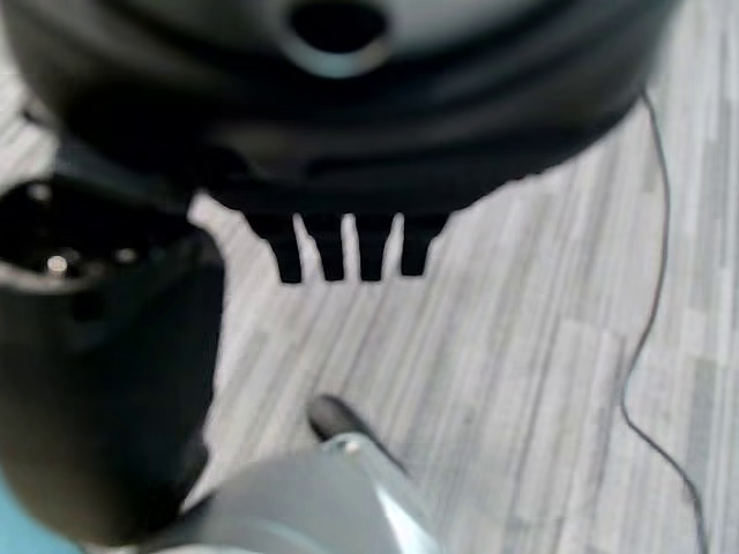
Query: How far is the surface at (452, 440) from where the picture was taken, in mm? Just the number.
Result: 549
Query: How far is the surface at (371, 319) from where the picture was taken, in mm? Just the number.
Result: 612
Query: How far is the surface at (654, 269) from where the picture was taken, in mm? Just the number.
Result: 624
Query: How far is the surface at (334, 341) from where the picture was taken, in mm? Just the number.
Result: 600
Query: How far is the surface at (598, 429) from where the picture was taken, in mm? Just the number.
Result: 540
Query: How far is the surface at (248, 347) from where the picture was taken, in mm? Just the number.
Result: 598
